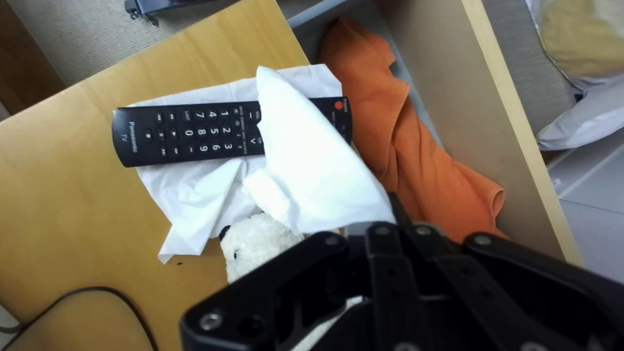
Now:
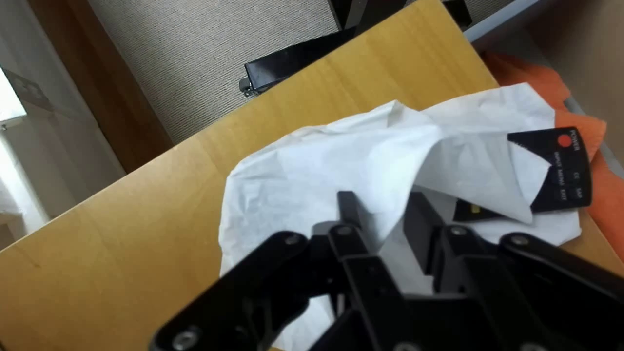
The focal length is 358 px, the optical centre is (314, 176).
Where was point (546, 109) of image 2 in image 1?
[336, 82]
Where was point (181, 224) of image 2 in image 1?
[72, 150]
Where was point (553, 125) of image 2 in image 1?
[341, 92]
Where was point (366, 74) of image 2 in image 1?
[215, 47]
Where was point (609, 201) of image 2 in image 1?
[410, 142]
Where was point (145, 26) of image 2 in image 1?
out of view
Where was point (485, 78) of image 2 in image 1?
[301, 58]
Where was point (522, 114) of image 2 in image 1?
[322, 84]
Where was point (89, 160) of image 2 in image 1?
out of view
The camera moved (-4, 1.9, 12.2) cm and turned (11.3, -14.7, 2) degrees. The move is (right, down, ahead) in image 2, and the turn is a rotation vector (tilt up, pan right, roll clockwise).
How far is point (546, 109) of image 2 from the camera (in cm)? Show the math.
In image 1: (336, 82)
Lens distortion: small
With the camera's turn undone = (336, 82) rotated by (-11.3, 14.7, -2) degrees = (428, 150)
Parallax in x = 428 - 546 = -118 px
Pixels from centre = 428 - 314 = 114 px
Depth = (focal length · move right - pixels from centre · move ahead) / parallax = (358 · (-4) - 114 · 12.2) / (-118) = (-1432 - 1390.8) / (-118) = -2822.8 / (-118) = 23.9 cm
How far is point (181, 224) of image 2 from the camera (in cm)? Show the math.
In image 1: (72, 150)
Lens distortion: small
With the camera's turn undone = (72, 150) rotated by (-11.3, 14.7, -2) degrees = (188, 226)
Parallax in x = 188 - 181 = 7 px, too small to triangulate
Depth ≈ 22.0 cm
